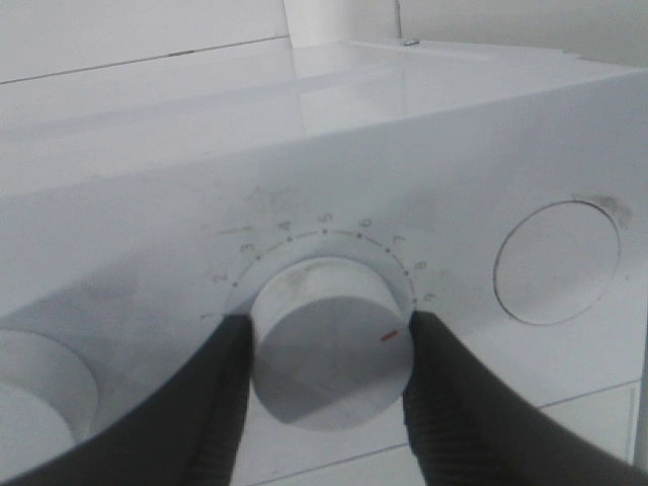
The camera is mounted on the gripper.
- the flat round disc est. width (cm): 3.8
